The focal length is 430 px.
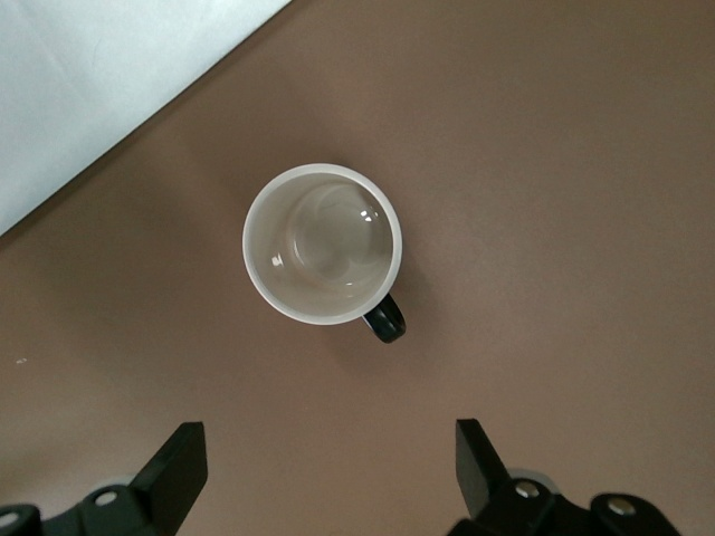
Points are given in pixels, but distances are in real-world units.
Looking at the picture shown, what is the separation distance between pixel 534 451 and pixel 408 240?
196 millimetres

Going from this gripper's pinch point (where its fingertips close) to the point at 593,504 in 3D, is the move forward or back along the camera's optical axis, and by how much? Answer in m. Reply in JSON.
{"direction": "back", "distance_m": 0.065}

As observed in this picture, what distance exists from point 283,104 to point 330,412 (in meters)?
0.247

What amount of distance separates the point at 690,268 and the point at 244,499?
1.316ft

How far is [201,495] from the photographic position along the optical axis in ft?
1.229

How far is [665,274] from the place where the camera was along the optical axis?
0.316m

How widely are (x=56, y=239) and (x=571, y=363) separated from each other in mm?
428

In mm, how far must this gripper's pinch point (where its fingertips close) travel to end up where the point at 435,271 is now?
191

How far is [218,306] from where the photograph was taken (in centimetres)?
35.2

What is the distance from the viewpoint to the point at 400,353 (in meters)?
0.343

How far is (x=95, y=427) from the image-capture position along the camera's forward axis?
37.6 centimetres

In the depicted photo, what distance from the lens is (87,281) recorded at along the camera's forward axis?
0.359 metres

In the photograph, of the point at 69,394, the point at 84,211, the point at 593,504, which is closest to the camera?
the point at 593,504

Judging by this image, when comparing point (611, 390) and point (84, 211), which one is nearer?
point (611, 390)

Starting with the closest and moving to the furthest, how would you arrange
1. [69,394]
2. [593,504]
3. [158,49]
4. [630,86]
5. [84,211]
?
[593,504], [630,86], [158,49], [84,211], [69,394]

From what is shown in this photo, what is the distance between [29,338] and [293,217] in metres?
0.258

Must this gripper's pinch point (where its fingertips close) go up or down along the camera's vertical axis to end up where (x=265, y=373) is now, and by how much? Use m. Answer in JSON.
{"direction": "down", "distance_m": 0.026}

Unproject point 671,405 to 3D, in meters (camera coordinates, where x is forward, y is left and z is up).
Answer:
(0.328, -0.239, -0.104)

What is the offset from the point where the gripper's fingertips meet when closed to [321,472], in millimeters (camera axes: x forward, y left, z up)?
(198, 22, -111)

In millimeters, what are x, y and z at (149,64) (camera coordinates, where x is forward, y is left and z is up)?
(330, 163, 158)

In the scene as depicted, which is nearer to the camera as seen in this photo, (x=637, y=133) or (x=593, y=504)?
(x=593, y=504)

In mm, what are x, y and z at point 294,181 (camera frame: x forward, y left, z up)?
(263, 40, 54)

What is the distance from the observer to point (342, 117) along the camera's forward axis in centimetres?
32.4

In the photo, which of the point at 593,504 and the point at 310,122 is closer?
the point at 593,504

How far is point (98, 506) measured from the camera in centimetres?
10.0

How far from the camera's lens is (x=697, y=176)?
30.6cm
